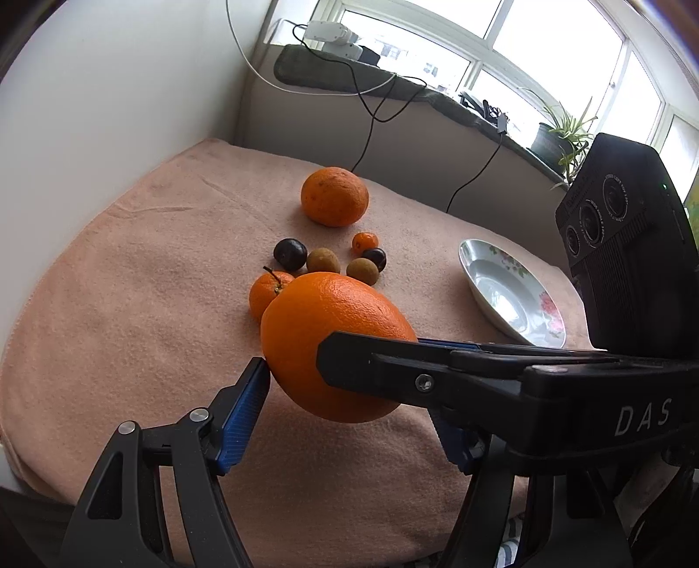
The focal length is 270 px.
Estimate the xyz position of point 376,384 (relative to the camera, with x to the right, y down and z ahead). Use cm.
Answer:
(0.9, 2.8, 7.5)

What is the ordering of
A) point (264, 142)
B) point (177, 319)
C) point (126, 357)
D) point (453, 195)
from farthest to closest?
point (453, 195) > point (264, 142) > point (177, 319) > point (126, 357)

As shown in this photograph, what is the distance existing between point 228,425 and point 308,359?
0.039m

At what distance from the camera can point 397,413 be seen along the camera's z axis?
156mm

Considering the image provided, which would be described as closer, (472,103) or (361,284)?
(361,284)

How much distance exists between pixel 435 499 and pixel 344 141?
1.833 ft

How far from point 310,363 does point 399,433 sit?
0.094 m

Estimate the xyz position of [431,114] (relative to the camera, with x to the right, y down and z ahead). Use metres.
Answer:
(0.173, -0.350, 0.429)

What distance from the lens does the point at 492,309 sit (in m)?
0.222

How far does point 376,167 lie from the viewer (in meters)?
0.513

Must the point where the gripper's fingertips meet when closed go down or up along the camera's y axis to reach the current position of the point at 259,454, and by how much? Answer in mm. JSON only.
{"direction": "down", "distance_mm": 51}

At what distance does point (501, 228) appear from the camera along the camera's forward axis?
599 mm

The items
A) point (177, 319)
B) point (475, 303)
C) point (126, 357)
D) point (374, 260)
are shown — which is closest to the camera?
point (126, 357)

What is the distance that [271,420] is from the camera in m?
0.132

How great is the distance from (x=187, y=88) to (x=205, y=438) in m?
0.378

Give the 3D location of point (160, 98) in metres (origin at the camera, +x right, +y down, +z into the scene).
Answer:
(-0.204, -0.212, 0.185)

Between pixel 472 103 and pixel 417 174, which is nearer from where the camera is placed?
pixel 417 174

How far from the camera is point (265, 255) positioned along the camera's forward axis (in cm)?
21.9

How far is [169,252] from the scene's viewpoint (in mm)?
182

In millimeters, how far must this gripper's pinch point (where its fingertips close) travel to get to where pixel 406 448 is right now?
75

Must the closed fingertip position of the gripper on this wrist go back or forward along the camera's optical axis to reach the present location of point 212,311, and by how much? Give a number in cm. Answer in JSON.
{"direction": "forward", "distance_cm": 3.6}

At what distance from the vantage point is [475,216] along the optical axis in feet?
1.902

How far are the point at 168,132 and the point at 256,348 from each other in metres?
0.297

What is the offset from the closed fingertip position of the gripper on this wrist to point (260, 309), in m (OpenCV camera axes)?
(-0.052, -0.023, 0.032)

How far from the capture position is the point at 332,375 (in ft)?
0.277

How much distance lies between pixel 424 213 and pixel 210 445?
40.7 cm

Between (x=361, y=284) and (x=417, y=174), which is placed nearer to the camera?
(x=361, y=284)
